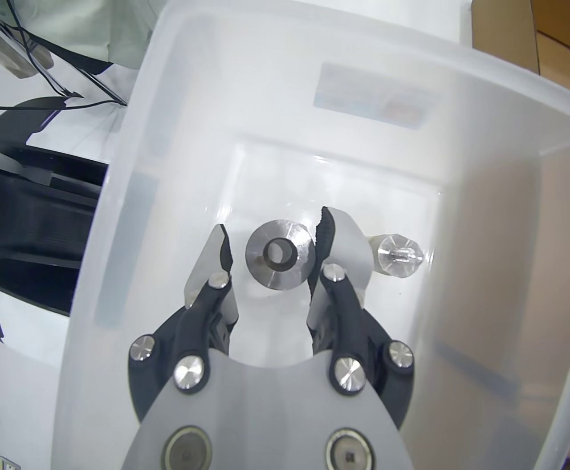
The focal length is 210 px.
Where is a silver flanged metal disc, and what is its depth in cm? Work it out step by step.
Location: (279, 250)
Edge pixels: (280, 219), (280, 289)
Span in the image = 289 − 219 = 70 px
Physical span ≈ 3.8 cm
Depth = focal length × physical span ÷ span in the image = 210 × 3.8 ÷ 70 = 11.4 cm
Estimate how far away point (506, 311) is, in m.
0.099
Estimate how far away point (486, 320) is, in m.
0.109
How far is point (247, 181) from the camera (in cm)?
16.8
